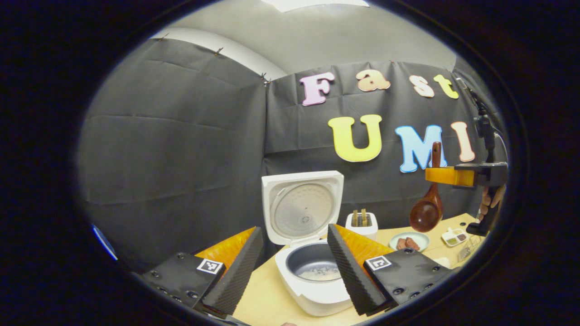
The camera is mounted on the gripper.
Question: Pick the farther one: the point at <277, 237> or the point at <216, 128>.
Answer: The point at <216, 128>.

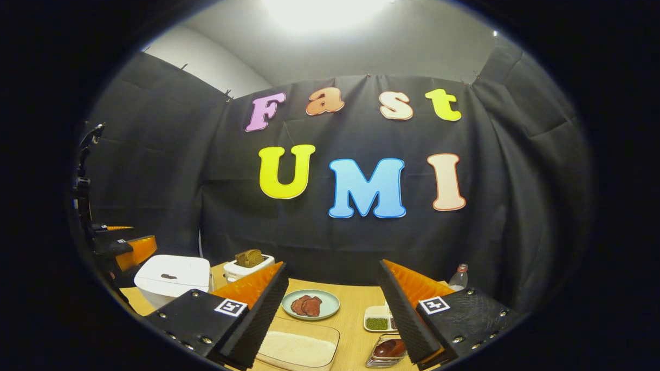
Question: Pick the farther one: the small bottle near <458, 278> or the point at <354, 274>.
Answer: The point at <354, 274>.

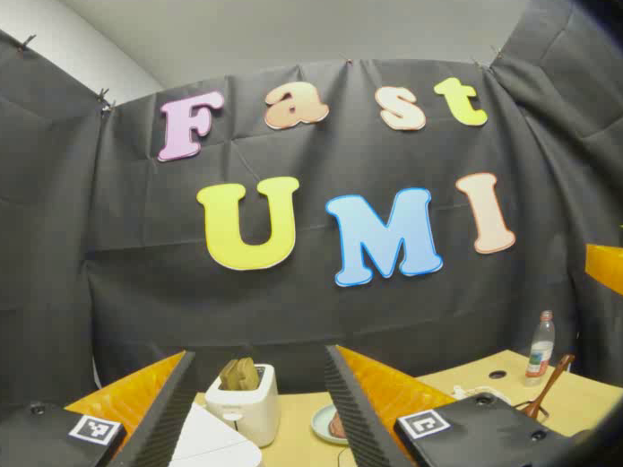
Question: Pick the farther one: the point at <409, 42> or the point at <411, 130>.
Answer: The point at <409, 42>.

